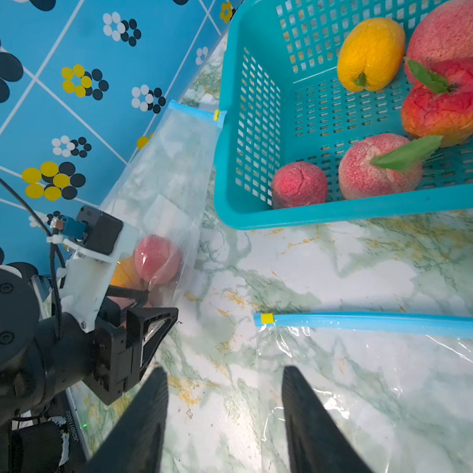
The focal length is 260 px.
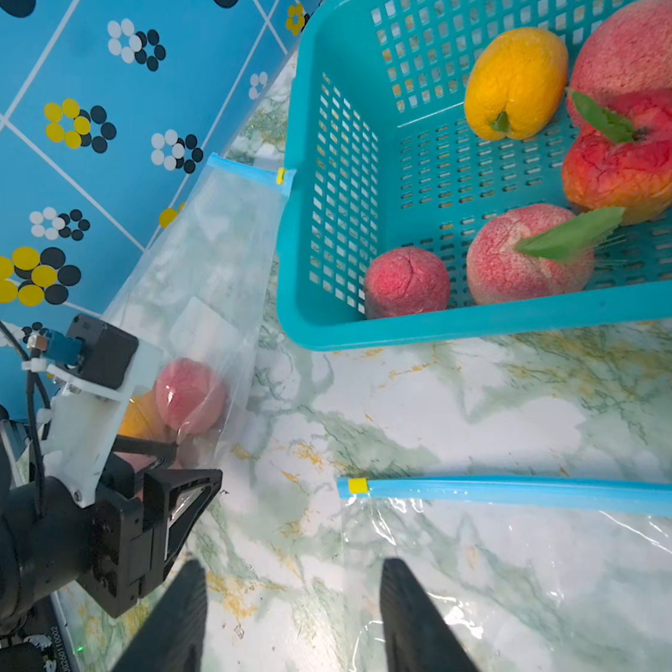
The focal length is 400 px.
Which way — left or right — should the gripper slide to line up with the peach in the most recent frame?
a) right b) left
a
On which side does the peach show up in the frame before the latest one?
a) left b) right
b
